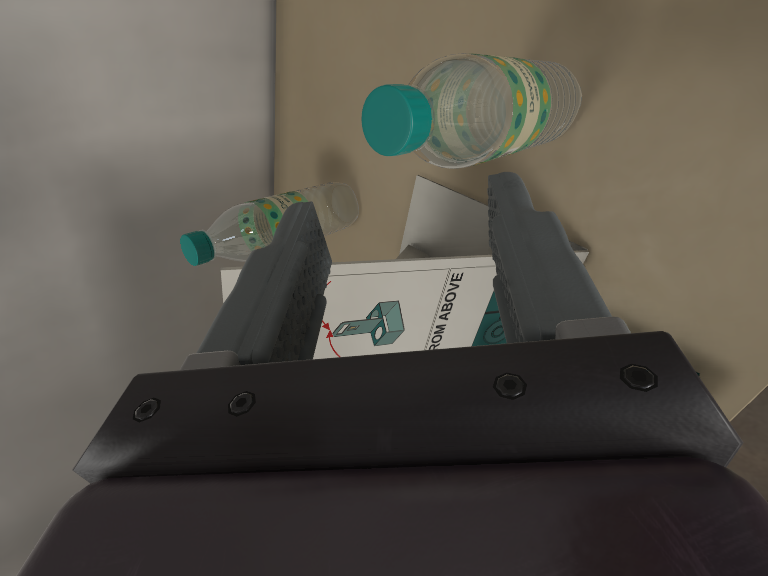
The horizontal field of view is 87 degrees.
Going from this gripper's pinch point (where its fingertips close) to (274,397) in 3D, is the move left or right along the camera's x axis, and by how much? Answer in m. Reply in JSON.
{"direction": "left", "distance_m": 0.025}

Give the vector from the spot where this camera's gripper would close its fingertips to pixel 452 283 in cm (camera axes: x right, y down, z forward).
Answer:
(4.7, 2.1, 16.7)

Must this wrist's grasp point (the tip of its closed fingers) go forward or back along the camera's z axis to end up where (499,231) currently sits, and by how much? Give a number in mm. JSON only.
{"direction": "back", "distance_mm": 40}

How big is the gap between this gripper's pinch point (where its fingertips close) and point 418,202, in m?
0.31

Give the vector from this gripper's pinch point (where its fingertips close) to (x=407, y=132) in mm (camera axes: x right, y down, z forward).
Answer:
(4, -47, 35)

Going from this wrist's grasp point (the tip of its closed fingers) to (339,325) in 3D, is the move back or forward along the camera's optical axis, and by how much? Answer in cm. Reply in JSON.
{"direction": "forward", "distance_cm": 15.2}

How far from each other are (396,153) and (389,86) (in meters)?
0.03

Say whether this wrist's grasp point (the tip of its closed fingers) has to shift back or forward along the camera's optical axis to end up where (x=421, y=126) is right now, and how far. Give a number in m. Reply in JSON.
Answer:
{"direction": "forward", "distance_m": 0.038}

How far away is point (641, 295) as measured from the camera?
0.34m

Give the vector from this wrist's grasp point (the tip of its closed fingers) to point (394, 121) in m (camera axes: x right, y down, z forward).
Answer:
(-0.002, -0.053, 0.038)

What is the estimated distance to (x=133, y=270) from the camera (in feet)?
1.71

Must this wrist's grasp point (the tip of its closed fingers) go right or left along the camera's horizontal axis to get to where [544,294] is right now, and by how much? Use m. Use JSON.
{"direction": "right", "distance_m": 0.028}

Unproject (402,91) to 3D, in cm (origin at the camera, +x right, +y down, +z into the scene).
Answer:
(0.8, -8.9, 18.3)

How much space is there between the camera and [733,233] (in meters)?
0.29

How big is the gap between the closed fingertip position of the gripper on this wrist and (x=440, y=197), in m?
0.30

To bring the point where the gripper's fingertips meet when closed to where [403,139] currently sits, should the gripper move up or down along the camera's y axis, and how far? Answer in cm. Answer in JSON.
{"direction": "up", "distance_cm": 4.5}

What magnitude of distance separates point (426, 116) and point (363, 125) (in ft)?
0.10

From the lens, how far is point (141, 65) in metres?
0.42

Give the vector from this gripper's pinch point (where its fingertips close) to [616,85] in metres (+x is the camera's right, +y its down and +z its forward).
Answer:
(0.168, -0.128, 0.153)

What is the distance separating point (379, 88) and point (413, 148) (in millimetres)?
31
